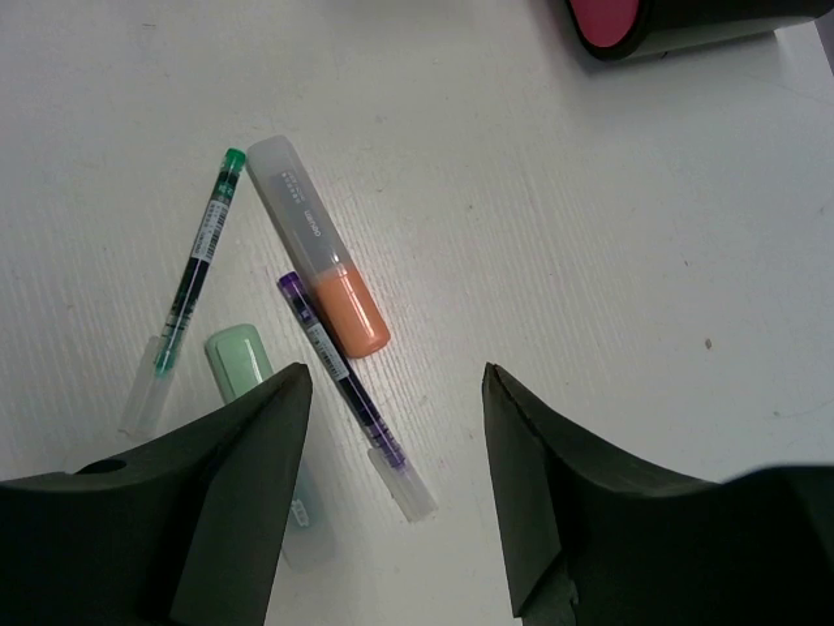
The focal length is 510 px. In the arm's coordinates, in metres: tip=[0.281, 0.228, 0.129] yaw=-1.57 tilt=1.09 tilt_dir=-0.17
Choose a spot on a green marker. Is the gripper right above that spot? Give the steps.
Green marker: at (154, 374)
Spot straight below the gripper: (331, 390)
Gap right in the picture ≈ -0.081 m
Gap up in the picture ≈ 0.004 m
Picture right, in the arm's axes = (cos(yaw), sin(yaw)) = (cos(-1.57), sin(-1.57)) = (0.001, -1.000)
Picture up, in the arm's axes = (-sin(yaw), cos(yaw)) = (1.000, 0.001)
Move = gap right × picture right + gap up × picture up = -0.081 × (0.001, -1.000) + 0.004 × (1.000, 0.001) = (0.004, 0.081) m
Goal = tip + move = (0.281, 0.228) + (0.004, 0.081) = (0.285, 0.309) m
Distance to move = √(0.004² + 0.081²) = 0.081 m
Lined up (within 0.02 m)? 0.081 ≥ 0.02, so no
